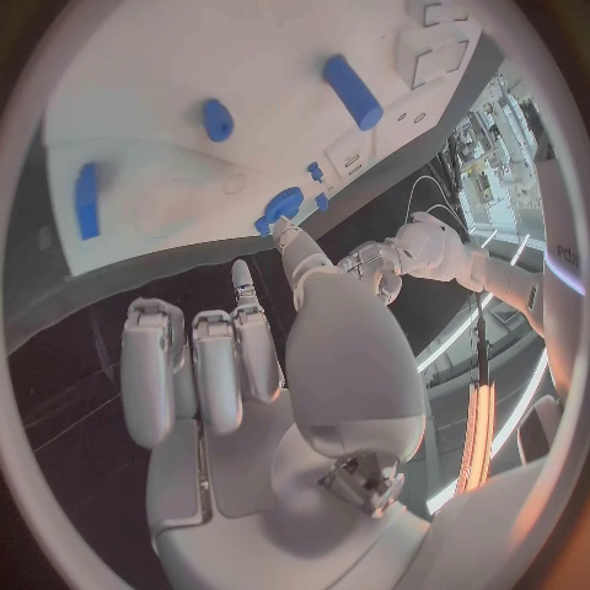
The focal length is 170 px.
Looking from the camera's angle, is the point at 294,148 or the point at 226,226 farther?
the point at 226,226

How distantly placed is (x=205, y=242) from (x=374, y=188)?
19.49 inches

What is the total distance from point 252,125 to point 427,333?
1.53 metres

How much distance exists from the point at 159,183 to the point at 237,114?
66mm

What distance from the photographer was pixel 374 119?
65 millimetres

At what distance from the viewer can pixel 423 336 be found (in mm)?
1054

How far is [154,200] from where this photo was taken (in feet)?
0.31

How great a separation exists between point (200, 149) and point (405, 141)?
333 mm

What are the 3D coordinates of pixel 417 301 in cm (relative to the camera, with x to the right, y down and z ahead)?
(93.5, 4.5, 100.0)

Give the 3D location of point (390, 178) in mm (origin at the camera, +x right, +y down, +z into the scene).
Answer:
(320, -293, 421)

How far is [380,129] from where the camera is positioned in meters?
0.15

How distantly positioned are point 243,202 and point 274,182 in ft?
0.13

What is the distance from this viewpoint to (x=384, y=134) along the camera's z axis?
0.16 metres

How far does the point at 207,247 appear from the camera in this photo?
0.23 meters

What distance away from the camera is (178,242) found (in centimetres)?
16.4

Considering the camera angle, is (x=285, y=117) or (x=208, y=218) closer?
(x=285, y=117)

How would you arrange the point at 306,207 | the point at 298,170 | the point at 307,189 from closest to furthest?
the point at 298,170, the point at 307,189, the point at 306,207

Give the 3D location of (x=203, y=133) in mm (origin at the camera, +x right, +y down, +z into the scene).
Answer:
(-48, -72, 68)

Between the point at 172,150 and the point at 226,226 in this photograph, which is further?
the point at 226,226

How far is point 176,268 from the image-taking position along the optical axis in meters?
0.22

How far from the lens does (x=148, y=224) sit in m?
0.11

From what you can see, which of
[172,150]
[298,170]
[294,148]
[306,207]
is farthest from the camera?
[306,207]

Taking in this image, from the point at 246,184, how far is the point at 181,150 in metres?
0.08
